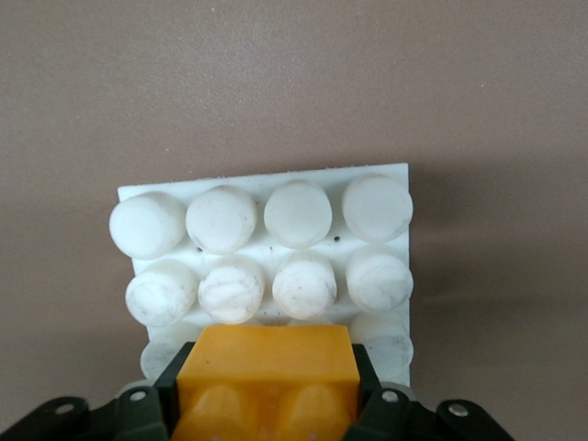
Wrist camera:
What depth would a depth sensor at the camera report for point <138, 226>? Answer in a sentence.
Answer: Point <138, 226> sits 14.3 centimetres from the camera.
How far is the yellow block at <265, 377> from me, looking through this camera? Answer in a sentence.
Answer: The estimated depth of the yellow block at <265, 377> from the camera is 11.8 centimetres.
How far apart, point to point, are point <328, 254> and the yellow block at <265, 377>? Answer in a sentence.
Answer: From point <328, 254> to the yellow block at <265, 377> it is 6.2 centimetres.
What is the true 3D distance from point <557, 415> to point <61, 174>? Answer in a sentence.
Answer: Going straight from point <557, 415> to point <61, 174> covers 27.7 centimetres.
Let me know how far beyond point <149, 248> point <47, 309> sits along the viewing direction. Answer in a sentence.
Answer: Point <47, 309> sits deeper in the scene than point <149, 248>, by 3.4 centimetres.
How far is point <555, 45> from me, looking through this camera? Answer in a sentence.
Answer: Point <555, 45> sits 14.3 centimetres from the camera.
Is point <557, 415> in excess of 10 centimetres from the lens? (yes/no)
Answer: Yes
